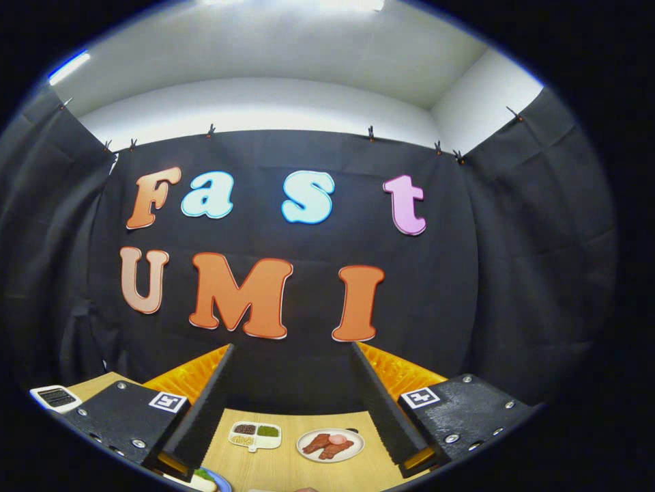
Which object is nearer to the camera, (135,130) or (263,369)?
(263,369)

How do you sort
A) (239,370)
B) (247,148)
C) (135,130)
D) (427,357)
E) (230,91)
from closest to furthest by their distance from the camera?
(239,370) → (427,357) → (247,148) → (135,130) → (230,91)

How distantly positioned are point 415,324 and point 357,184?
694 millimetres

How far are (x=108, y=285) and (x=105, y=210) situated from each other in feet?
1.466

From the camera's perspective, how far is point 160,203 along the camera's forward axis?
76.0cm

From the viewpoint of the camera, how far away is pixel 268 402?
588mm

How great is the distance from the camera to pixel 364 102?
2300 mm

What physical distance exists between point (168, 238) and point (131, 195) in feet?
1.338

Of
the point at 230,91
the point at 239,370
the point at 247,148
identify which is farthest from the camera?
the point at 230,91

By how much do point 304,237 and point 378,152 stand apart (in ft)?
2.225

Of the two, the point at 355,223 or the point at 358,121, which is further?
the point at 358,121

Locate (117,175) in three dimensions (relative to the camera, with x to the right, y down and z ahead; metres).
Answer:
(-1.123, -0.479, 0.754)

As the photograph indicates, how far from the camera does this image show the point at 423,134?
2.330m

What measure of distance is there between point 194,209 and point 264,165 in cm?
36.5

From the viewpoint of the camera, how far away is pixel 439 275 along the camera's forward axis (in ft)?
2.861

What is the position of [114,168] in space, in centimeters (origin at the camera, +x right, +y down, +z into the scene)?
(-118.5, -54.8, 75.9)

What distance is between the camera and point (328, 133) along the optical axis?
3.399 feet

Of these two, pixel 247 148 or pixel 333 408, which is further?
pixel 247 148

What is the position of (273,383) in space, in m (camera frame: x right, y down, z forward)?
(-0.163, 0.534, 0.610)

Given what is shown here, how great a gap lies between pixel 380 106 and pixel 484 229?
2405 mm

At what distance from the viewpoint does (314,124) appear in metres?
1.923

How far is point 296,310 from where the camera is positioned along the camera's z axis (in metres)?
0.699

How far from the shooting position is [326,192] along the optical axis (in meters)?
0.880
